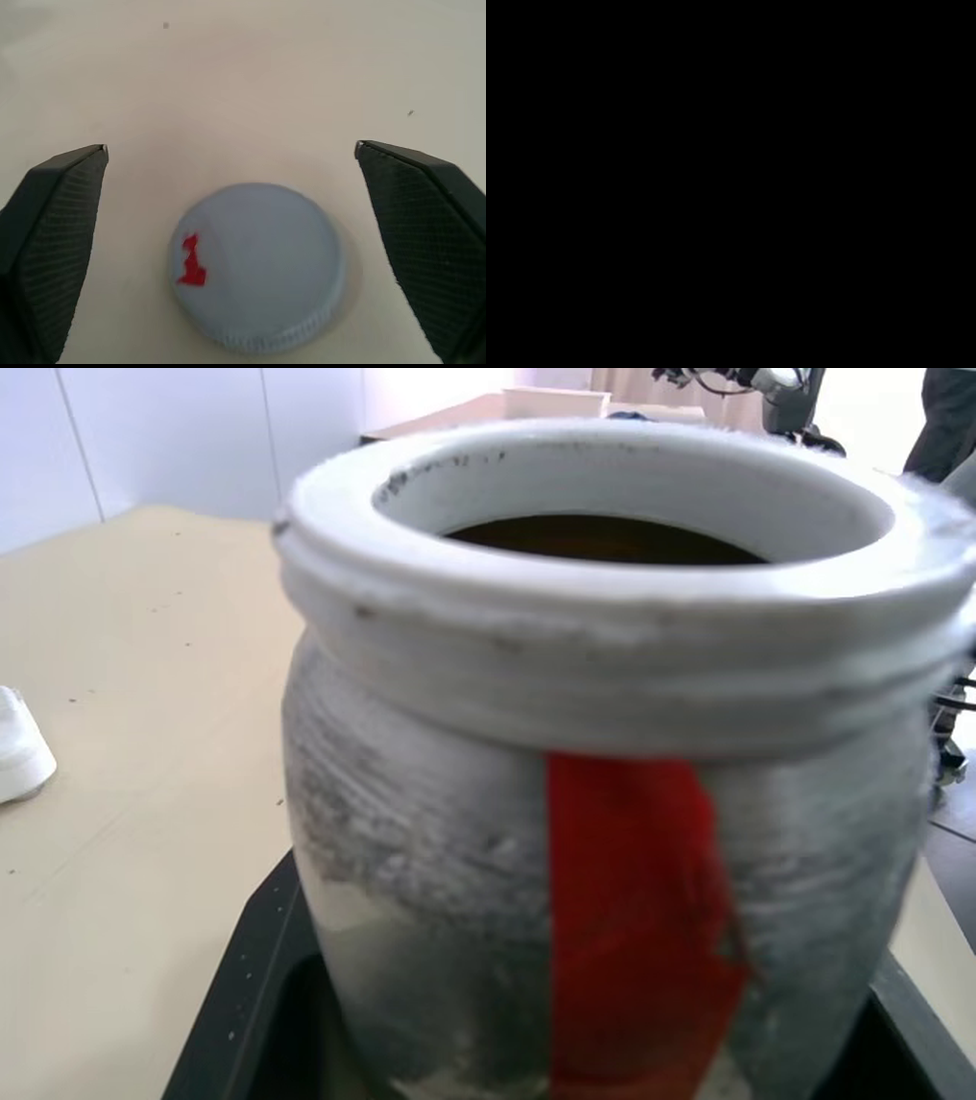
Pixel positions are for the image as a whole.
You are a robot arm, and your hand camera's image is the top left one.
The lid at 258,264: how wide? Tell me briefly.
About 2.1 inches, judging by the image.
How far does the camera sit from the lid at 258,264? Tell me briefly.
Estimated at 4.4 inches.
